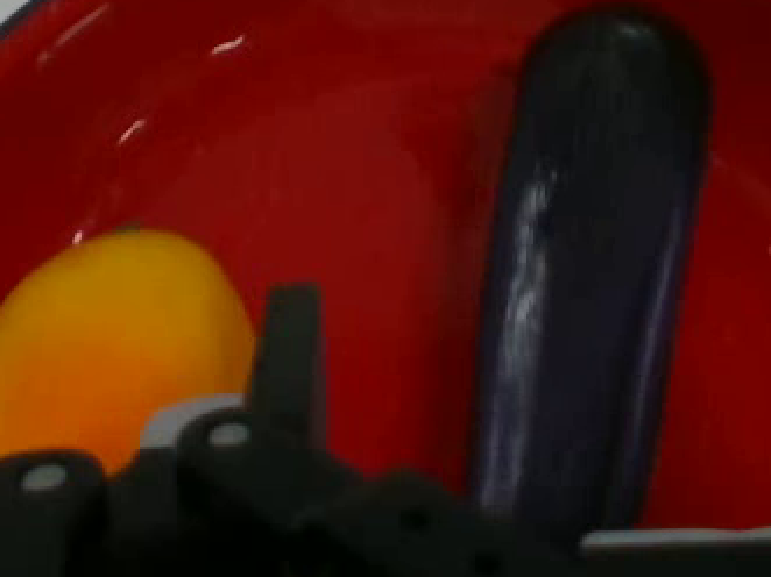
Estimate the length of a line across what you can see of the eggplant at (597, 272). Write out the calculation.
Physical span: about 3.5 cm
Edge pixels: (490, 254), (680, 287)
Span in pixels = sqrt((680 - 490)^2 + (287 - 254)^2) = 193 px
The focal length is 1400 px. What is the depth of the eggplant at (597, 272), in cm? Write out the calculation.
Depth = focal length * physical span / span in pixels = 1400 * 3.5 / 193 = 25.4 cm
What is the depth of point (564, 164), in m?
0.259
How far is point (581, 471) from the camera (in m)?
0.241
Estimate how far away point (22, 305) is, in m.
0.259
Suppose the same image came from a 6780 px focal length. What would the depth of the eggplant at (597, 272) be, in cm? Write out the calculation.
Depth = focal length * physical span / span in pixels = 6780 * 3.5 / 193 = 123.0 cm
